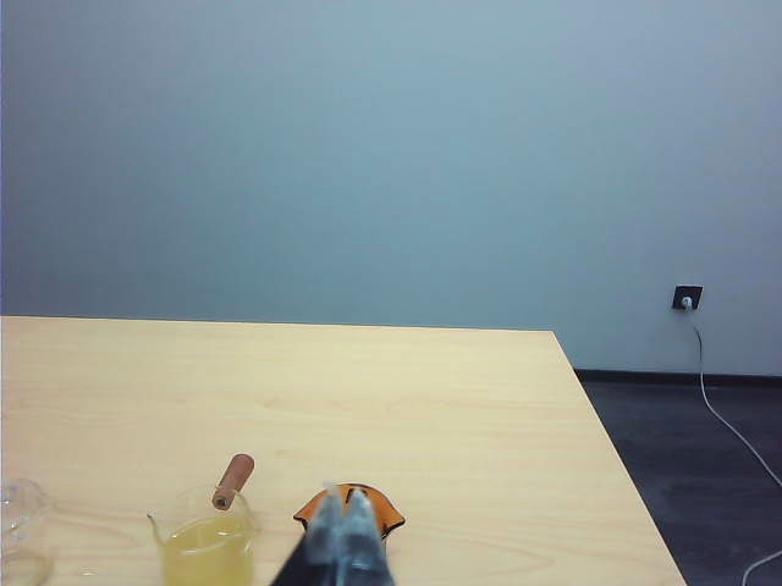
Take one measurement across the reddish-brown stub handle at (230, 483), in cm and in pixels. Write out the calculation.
Physical size ≈ 4.5 cm
Edges: (217, 508), (247, 455)
Apparent size = sqrt((247 - 217)^2 + (508 - 455)^2) = 61 px
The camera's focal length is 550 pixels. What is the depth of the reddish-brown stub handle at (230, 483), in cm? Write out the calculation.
Distance = focal length * physical size / apparent size = 550 * 4.5 / 61 = 40.6 cm
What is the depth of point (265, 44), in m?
1.638
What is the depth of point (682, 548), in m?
1.409
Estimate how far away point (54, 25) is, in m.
1.596
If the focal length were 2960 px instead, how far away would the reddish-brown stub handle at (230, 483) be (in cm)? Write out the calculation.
Distance = focal length * physical size / apparent size = 2960 * 4.5 / 61 = 218.4 cm
